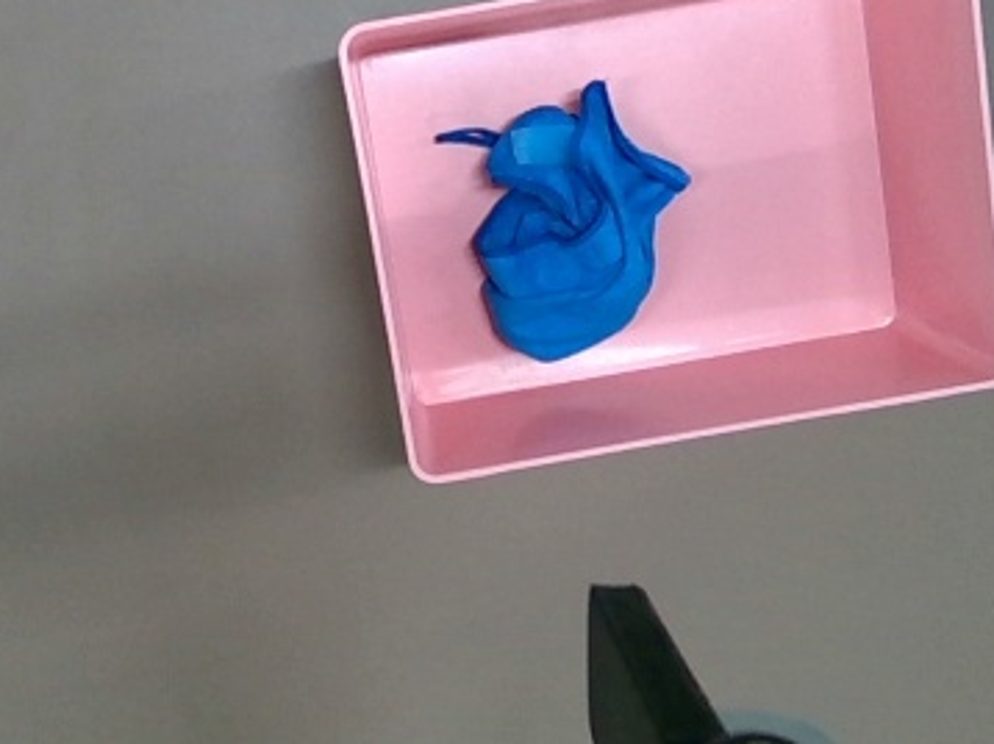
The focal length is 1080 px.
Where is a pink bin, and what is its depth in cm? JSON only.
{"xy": [831, 281], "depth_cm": 64.8}
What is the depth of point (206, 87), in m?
0.632
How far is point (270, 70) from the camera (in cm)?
63.1
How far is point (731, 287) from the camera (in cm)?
64.9
